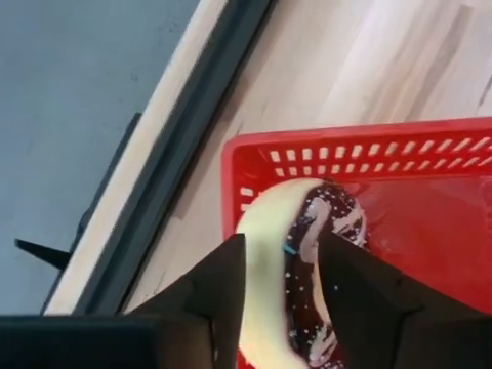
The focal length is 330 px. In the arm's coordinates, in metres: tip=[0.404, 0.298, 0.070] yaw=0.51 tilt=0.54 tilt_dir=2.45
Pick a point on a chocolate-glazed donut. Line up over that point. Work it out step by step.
Chocolate-glazed donut: pixel (329, 211)
Going straight down, the gripper lands at: (285, 245)
Offset right in the image ≈ 0.015 m
Offset up in the image ≈ 0.012 m
Image right, in the arm's axes = (cos(yaw), sin(yaw)) = (cos(0.51), sin(0.51)) = (0.873, 0.488)
Image up, in the arm's axes = (-sin(yaw), cos(yaw)) = (-0.488, 0.873)
Move = offset right × image right + offset up × image up = 0.015 × (0.873, 0.488) + 0.012 × (-0.488, 0.873) = (0.007, 0.018) m
New position = tip + move = (0.404, 0.298) + (0.007, 0.018) = (0.411, 0.316) m
Distance to move = √(0.007² + 0.018²) = 0.019 m
Lined up before moving (within 0.02 m)? 0.019 < 0.02, so yes
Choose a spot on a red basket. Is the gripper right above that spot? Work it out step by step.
Red basket: pixel (465, 183)
Going straight down, the gripper lands at: (285, 245)
Offset right in the image ≈ 0.084 m
Offset up in the image ≈ 0.030 m
Image right, in the arm's axes = (cos(yaw), sin(yaw)) = (cos(0.51), sin(0.51)) = (0.873, 0.488)
Image up, in the arm's axes = (-sin(yaw), cos(yaw)) = (-0.488, 0.873)
Move = offset right × image right + offset up × image up = 0.084 × (0.873, 0.488) + 0.030 × (-0.488, 0.873) = (0.059, 0.067) m
New position = tip + move = (0.404, 0.298) + (0.059, 0.067) = (0.463, 0.365) m
Distance to move = √(0.059² + 0.067²) = 0.089 m
Lined up (within 0.02 m)? 0.089 ≥ 0.02, so no
